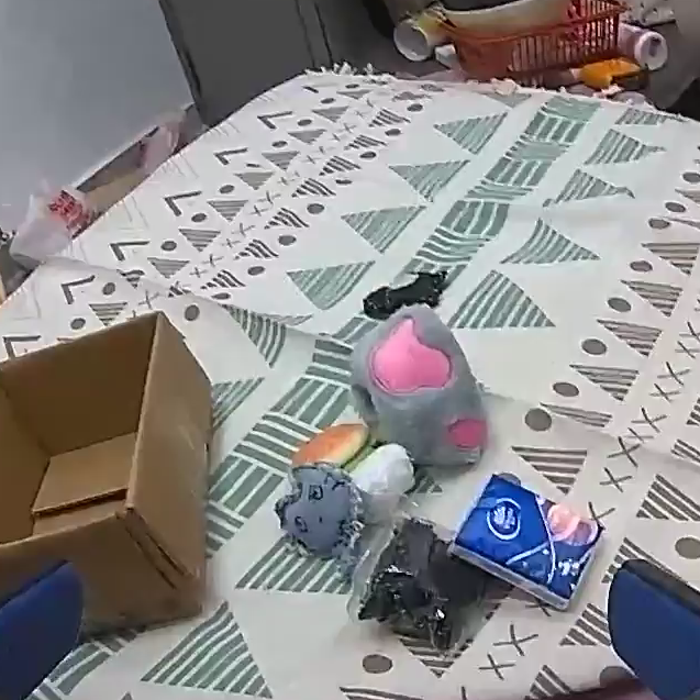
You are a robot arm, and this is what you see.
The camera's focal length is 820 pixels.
Is the blue tissue pack too wide to fit between gripper fingers that open to 15 cm? (yes/no)
Answer: No
To get the blue tissue pack over to the cardboard box at 84,452, would it have to go right or left in the image?
Answer: Left
To end up at the orange basket at 584,34, should the cardboard box at 84,452 be nudged left or right?
Answer: Right
Relative to where the blue tissue pack is, is the orange basket at 584,34 closer to the lens or farther from it?
Answer: Farther
Answer farther or closer: relative to the camera, which way must the cardboard box at 84,452 move to reach the blue tissue pack?
Answer: Closer
To land on the blue tissue pack, should the orange basket at 584,34 move up or down on screen?
Answer: Down
